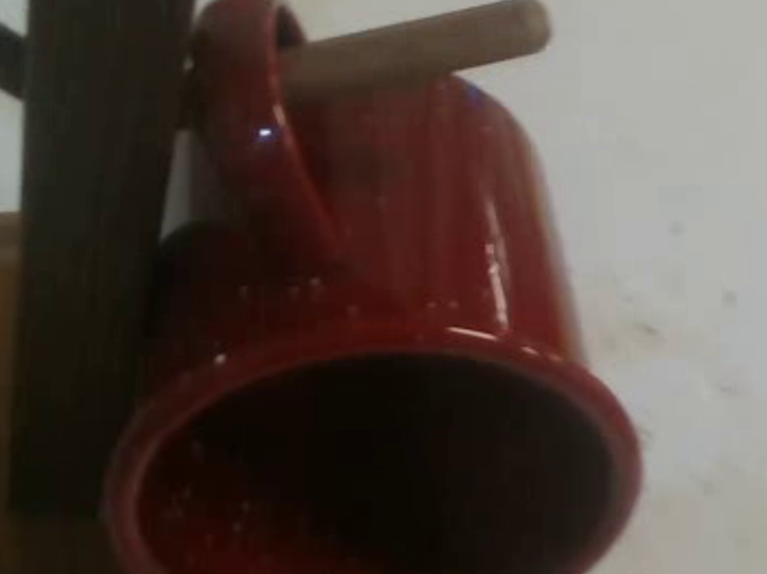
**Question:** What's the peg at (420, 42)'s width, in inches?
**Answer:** Around 0.4 in across.

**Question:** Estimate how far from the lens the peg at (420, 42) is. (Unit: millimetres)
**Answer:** I'd estimate 220 mm.

